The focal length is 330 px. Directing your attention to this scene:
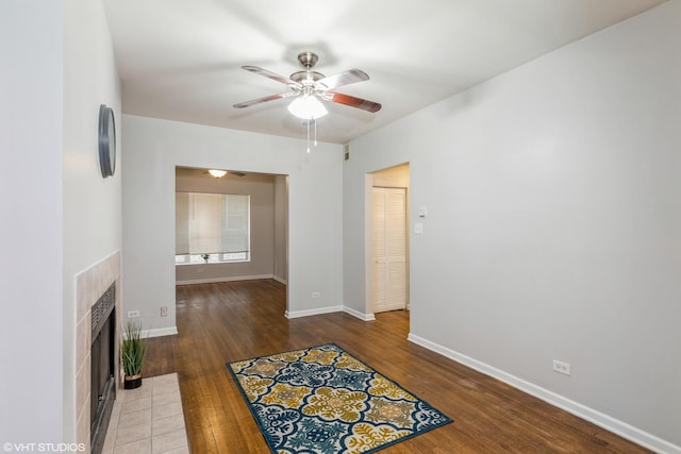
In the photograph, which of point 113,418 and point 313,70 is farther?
point 313,70

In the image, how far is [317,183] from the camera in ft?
17.5

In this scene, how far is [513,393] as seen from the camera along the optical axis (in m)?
2.77

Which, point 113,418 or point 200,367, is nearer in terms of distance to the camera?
point 113,418

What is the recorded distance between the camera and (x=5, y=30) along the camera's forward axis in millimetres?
1074

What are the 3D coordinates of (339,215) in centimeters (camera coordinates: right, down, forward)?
(-1, -20, 554)

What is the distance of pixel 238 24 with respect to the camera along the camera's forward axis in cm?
225

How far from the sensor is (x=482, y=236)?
10.5 feet

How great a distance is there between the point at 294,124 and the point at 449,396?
3.61 meters

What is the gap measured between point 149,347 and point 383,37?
399 cm

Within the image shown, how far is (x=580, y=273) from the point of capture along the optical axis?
8.11ft

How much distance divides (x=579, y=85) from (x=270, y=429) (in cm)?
335

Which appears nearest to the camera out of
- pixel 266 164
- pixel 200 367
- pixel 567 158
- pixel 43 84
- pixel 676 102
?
pixel 43 84

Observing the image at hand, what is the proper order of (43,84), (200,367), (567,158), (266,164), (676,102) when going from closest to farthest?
(43,84) < (676,102) < (567,158) < (200,367) < (266,164)

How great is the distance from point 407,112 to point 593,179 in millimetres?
2176

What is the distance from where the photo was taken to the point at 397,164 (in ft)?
14.1

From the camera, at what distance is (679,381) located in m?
1.99

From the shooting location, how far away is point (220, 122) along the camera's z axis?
4340mm

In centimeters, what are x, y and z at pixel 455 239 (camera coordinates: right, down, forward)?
(122, 14, 349)

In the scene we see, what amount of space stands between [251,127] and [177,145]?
3.24ft

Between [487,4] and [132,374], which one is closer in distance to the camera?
[487,4]

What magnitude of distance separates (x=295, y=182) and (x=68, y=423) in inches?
166

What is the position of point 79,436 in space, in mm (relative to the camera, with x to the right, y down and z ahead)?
(-1026, 823, 1295)
